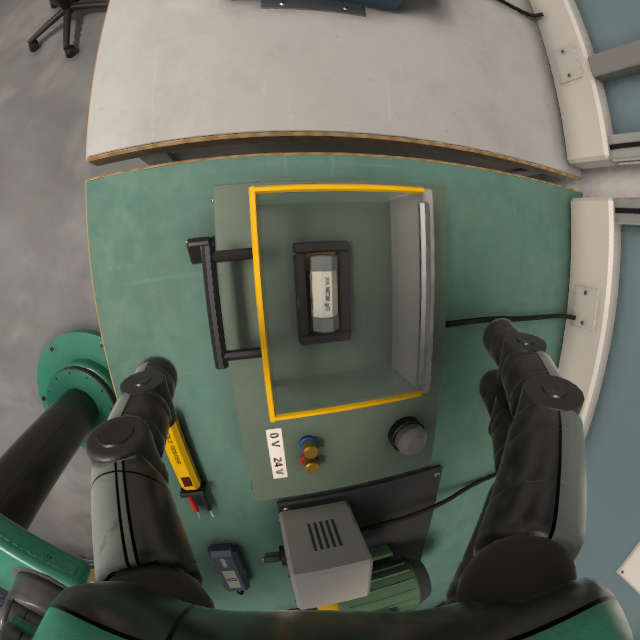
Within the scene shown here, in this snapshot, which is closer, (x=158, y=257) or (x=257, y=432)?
(x=257, y=432)

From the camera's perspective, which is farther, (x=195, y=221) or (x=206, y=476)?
(x=206, y=476)

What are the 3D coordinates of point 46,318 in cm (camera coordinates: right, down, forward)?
(-108.0, -0.6, 95.8)

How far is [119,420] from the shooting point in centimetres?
7.9

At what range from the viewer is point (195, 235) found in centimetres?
31.0

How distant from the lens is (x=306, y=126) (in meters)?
0.306

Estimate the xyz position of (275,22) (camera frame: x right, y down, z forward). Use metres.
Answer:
(-0.052, -0.350, 0.264)

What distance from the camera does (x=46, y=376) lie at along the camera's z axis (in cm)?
96.1

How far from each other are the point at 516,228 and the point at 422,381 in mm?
317

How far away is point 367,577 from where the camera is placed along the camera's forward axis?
0.310m

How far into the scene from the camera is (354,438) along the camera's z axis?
30.0cm

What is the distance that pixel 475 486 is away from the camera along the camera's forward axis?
1.634 ft

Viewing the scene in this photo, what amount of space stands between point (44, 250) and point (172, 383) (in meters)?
1.299

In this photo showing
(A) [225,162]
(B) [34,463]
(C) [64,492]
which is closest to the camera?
(A) [225,162]

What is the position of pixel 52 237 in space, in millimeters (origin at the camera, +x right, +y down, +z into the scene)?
(-1010, -311, 900)

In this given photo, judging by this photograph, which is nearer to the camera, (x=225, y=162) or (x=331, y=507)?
(x=225, y=162)

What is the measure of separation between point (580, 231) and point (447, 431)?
1.284ft

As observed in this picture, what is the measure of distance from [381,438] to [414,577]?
1.022 ft

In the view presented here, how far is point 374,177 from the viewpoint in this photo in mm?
335

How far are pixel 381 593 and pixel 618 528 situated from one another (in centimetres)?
44.0

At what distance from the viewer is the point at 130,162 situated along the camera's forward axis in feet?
3.008

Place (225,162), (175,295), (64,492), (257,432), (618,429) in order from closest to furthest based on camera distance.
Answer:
(257,432)
(225,162)
(175,295)
(618,429)
(64,492)

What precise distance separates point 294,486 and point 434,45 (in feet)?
1.865
